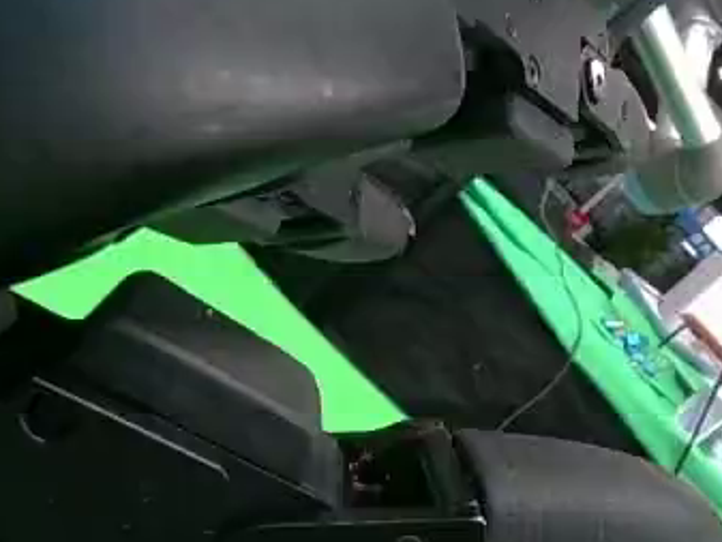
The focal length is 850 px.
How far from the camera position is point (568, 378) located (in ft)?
2.955

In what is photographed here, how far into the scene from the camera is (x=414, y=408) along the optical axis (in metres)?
0.945

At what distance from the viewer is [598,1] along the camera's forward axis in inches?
58.52

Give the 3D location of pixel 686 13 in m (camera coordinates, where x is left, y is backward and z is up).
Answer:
(-0.662, -1.691, 0.527)

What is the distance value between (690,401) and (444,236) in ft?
1.137

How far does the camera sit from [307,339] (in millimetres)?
554

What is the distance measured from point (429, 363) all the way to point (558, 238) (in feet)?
1.262

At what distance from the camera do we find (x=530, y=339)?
0.902 metres

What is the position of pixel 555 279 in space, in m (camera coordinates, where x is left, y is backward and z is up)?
(-0.224, -0.956, -0.010)

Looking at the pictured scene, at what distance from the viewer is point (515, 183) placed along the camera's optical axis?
1.200 metres

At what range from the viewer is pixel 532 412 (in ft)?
3.006

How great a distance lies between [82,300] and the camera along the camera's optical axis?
0.392 m

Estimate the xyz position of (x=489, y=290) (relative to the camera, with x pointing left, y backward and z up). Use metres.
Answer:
(-0.139, -0.902, -0.021)

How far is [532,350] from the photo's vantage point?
90.3 cm
